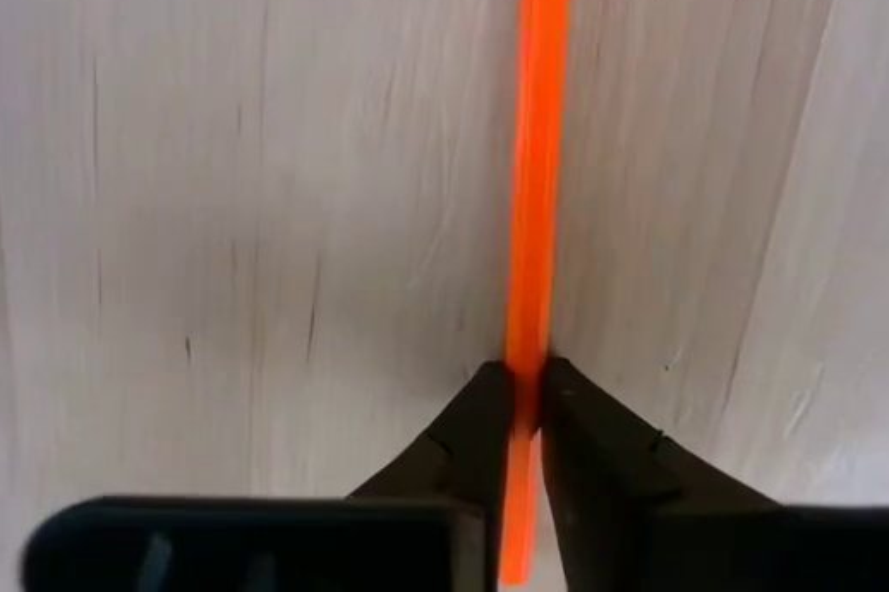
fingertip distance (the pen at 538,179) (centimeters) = 4.2
